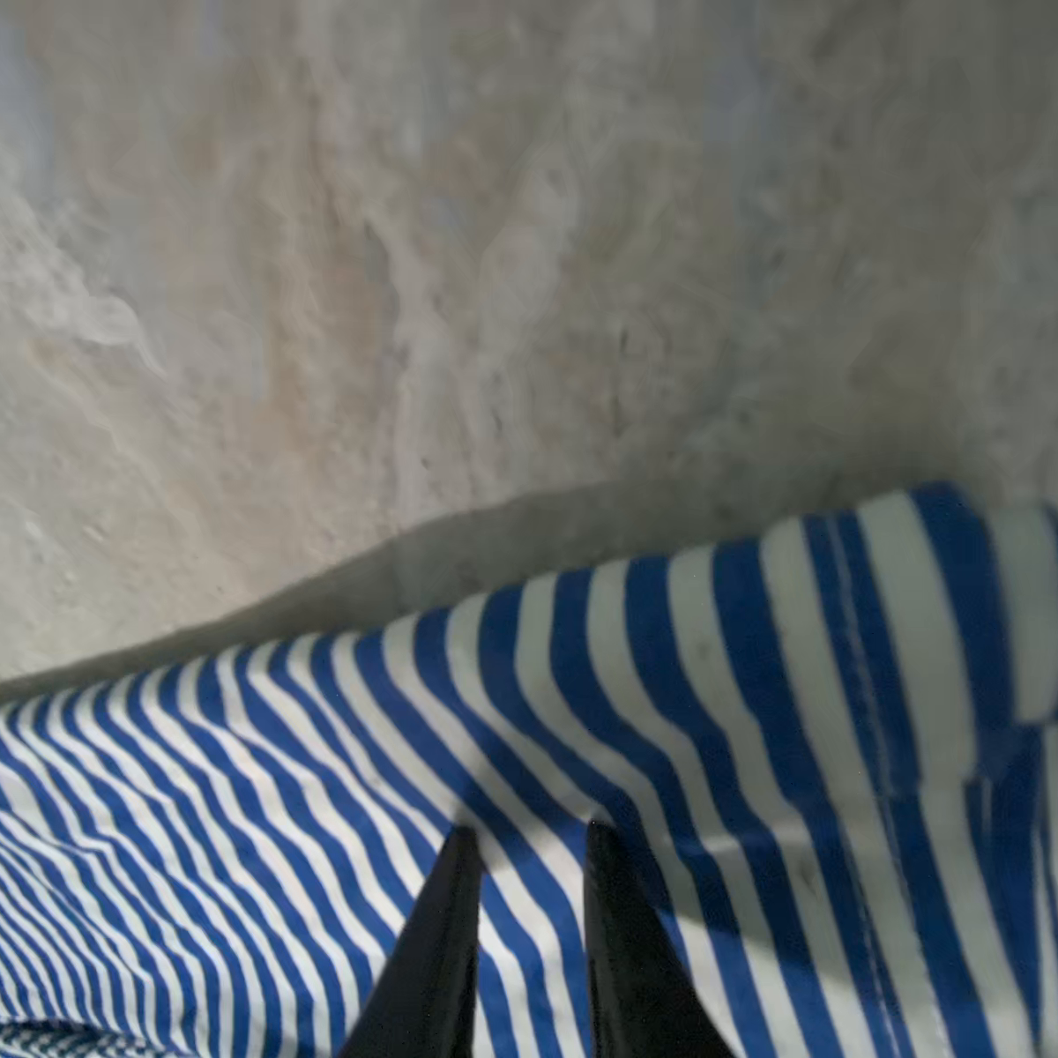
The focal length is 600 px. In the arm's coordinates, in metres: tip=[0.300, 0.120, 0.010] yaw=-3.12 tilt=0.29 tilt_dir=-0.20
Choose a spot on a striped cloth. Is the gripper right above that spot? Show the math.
Striped cloth: at (120, 868)
Going straight down, the gripper lands at: (520, 860)
Gap right in the picture ≈ -0.093 m
Gap up in the picture ≈ -0.035 m
Picture right, in the arm's axes = (cos(yaw), sin(yaw)) = (cos(-3.12), sin(-3.12)) = (-1.000, -0.022)
Picture up, in the arm's axes = (-sin(yaw), cos(yaw)) = (0.022, -1.000)
Move = gap right × picture right + gap up × picture up = -0.093 × (-1.000, -0.022) + (-0.035) × (0.022, -1.000) = (0.092, 0.037) m
Goal = tip + move = (0.300, 0.120) + (0.092, 0.037) = (0.392, 0.157) m
Length of the move = √(0.092² + 0.037²) = 0.099 m
Lined up (within 0.02 m)? 0.099 ≥ 0.02, so no
